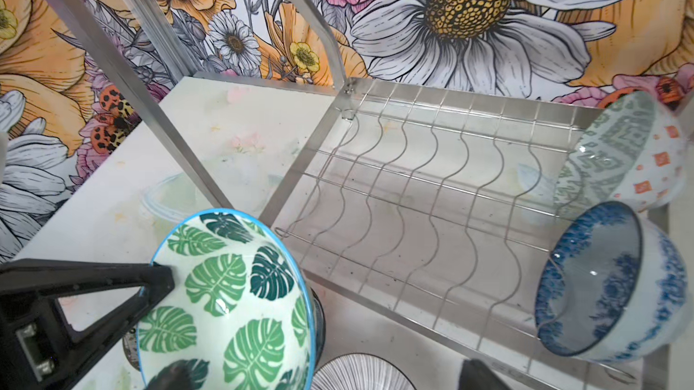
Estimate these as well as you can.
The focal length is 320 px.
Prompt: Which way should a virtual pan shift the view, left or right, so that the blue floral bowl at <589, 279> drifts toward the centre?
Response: Right.

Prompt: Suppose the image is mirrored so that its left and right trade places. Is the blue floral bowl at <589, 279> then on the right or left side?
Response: Left.

